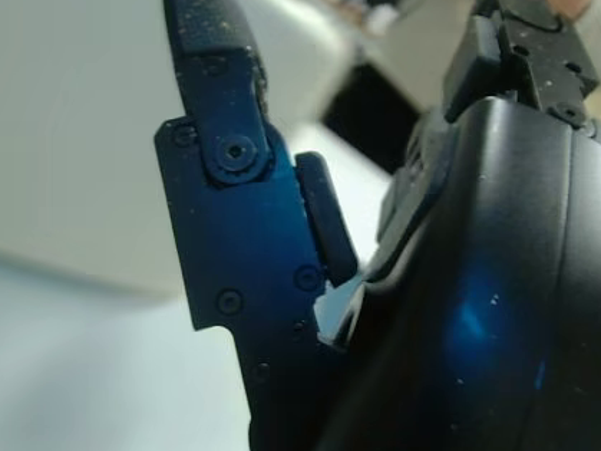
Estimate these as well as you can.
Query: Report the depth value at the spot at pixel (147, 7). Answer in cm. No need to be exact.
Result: 14
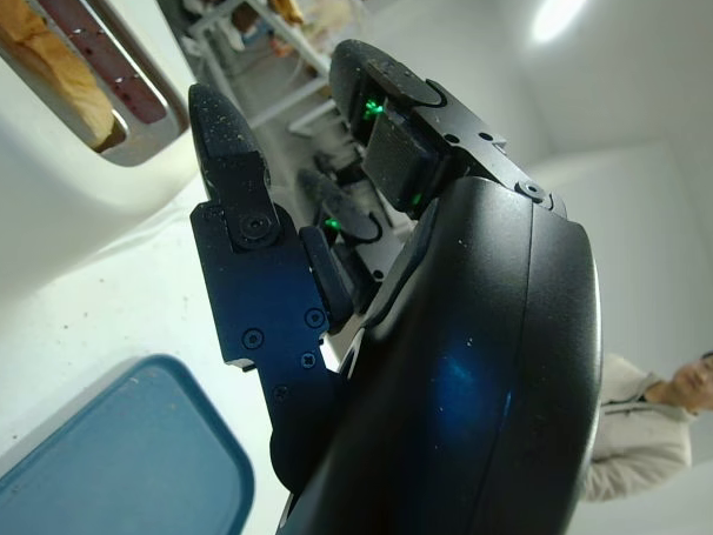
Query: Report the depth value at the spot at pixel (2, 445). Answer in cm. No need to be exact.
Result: 18
